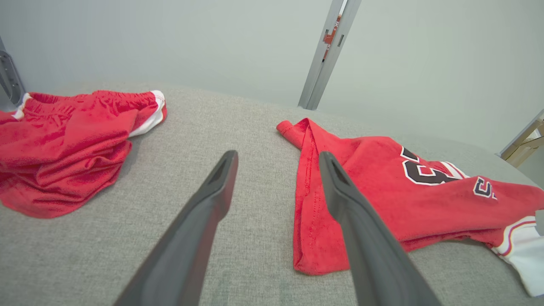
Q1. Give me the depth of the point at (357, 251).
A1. 6.4cm, roughly.

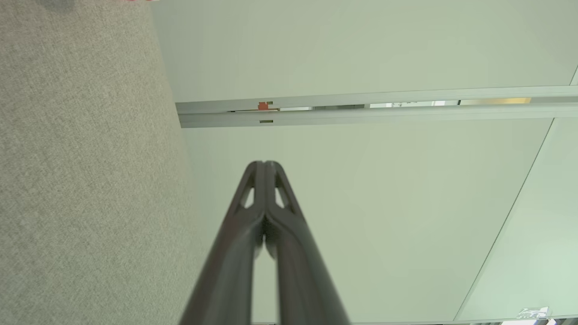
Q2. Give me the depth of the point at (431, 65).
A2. 70.3cm, roughly.

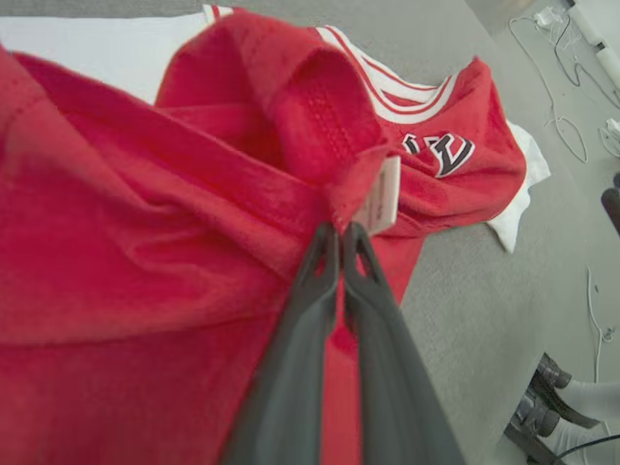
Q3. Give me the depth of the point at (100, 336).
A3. 11.8cm, roughly.

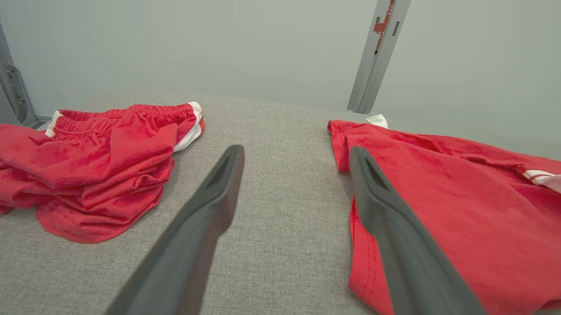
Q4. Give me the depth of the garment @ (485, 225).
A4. 23.0cm, roughly.

